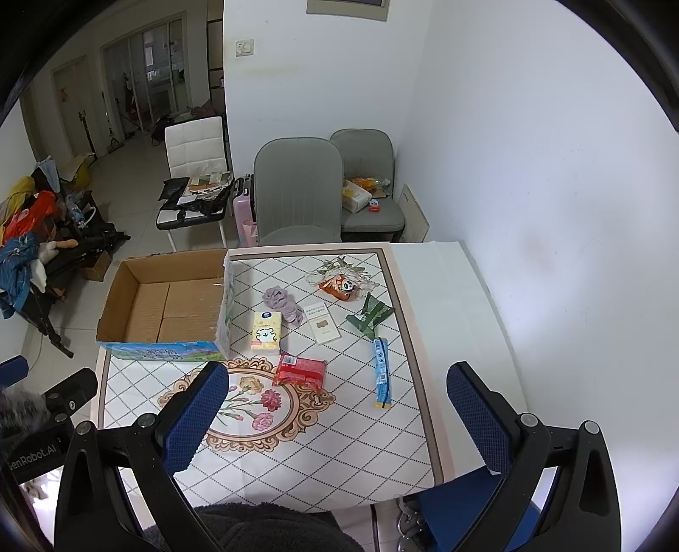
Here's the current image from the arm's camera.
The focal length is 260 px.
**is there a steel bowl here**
nope

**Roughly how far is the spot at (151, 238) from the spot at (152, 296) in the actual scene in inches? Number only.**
57.7

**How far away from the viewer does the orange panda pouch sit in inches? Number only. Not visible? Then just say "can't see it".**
25.5

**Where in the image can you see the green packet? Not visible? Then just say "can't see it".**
(369, 317)

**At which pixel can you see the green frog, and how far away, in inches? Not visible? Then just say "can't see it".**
can't see it

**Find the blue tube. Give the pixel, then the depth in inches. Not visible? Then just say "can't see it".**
(382, 378), 21.3 in

